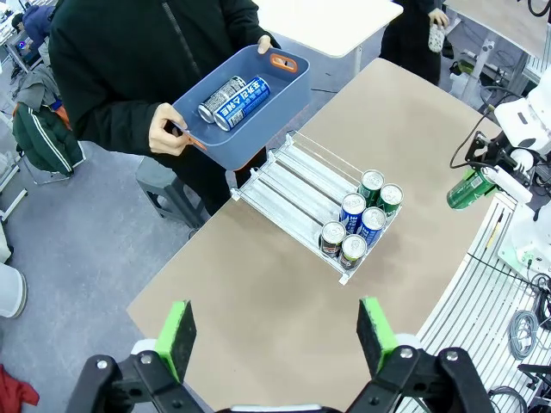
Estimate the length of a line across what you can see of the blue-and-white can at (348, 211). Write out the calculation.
Actual size ≈ 4.6 cm
Opposite edges: (341, 209), (361, 216)
Apparent size = √((361 − 341)² + (216 − 209)²) = 21 px
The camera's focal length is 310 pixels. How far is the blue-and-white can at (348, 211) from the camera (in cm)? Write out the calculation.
Distance from the camera = focal length × actual size / apparent size = 310 × 4.6 / 21 = 67.9 cm
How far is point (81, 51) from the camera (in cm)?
50.3
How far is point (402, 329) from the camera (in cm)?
65.0
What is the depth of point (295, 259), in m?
0.753
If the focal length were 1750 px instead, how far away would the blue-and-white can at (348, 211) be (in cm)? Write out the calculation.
Distance from the camera = focal length × actual size / apparent size = 1750 × 4.6 / 21 = 383.3 cm
